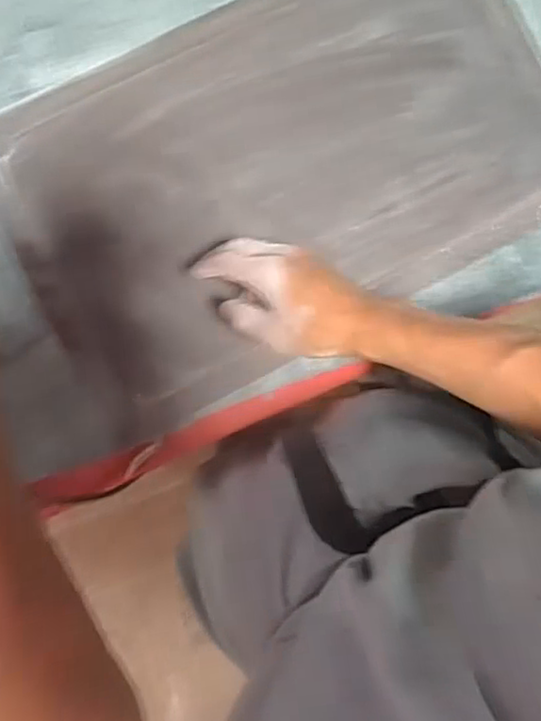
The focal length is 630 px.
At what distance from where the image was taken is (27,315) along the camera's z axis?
0.598m

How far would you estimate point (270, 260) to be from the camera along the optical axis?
1.605 feet

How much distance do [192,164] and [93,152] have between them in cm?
9.5

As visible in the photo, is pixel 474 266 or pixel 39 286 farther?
pixel 474 266

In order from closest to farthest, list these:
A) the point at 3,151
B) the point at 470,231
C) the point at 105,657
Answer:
the point at 105,657 → the point at 3,151 → the point at 470,231

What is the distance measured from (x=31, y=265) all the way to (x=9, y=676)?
33.1 centimetres

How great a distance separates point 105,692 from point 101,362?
281 mm

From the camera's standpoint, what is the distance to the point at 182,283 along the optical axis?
60.8 cm

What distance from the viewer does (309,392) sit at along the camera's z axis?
0.651m

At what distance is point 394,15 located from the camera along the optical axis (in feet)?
1.922

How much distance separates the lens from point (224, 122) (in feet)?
1.954

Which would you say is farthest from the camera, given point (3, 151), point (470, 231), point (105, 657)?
point (470, 231)

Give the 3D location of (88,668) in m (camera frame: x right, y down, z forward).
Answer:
(-0.114, 0.185, 0.418)

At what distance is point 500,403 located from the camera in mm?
419

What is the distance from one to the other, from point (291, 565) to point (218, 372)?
0.748ft

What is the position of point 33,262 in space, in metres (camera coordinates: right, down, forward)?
(-0.221, -0.096, 0.570)

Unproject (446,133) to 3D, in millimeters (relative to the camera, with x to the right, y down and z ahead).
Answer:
(172, -229, 602)

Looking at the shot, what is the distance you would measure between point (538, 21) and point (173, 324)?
0.492 m

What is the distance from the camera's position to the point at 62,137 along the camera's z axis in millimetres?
568

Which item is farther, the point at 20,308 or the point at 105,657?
the point at 20,308

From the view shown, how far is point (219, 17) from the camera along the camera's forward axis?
0.590 metres

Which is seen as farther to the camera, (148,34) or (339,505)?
(148,34)

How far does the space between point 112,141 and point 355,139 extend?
0.237m
